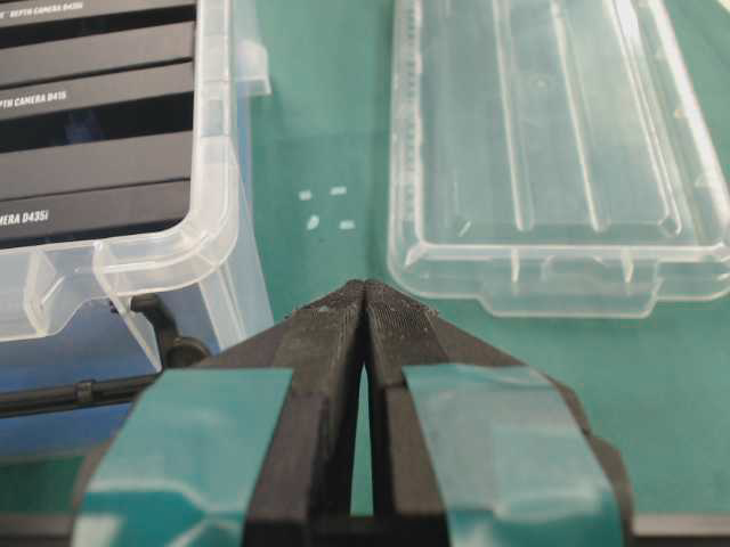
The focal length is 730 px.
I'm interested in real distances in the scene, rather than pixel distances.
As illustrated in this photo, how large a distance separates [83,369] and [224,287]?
0.075 meters

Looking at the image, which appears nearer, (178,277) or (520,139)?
(178,277)

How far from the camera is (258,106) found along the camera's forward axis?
1.665 feet

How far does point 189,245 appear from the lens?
232 mm

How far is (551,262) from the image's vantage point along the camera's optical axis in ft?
1.295

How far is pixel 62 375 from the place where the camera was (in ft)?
0.921

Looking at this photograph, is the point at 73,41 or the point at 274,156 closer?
the point at 73,41

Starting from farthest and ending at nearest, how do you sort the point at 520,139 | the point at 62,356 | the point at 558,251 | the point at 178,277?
the point at 520,139 > the point at 558,251 > the point at 62,356 > the point at 178,277

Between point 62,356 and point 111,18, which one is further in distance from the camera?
point 111,18

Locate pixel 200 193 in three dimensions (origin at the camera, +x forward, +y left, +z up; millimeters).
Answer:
(245, 51, 26)

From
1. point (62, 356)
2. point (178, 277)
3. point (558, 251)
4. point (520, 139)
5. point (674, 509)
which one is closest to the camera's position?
point (178, 277)

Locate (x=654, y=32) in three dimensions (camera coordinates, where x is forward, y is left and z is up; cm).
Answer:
(52.5, -21.9, 17.2)

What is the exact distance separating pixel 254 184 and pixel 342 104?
3.61 inches

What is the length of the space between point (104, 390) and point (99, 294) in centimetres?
5.6

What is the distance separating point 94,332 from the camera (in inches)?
10.63

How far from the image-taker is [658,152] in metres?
0.456

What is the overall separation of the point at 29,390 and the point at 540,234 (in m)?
0.282

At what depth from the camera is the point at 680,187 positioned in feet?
1.434

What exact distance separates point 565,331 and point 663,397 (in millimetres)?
58

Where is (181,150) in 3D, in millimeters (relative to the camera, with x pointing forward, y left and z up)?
(313, 74, 51)

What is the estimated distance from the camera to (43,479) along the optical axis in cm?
35.2

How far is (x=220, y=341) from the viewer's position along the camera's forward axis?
276mm

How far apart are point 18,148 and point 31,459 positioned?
0.153 meters
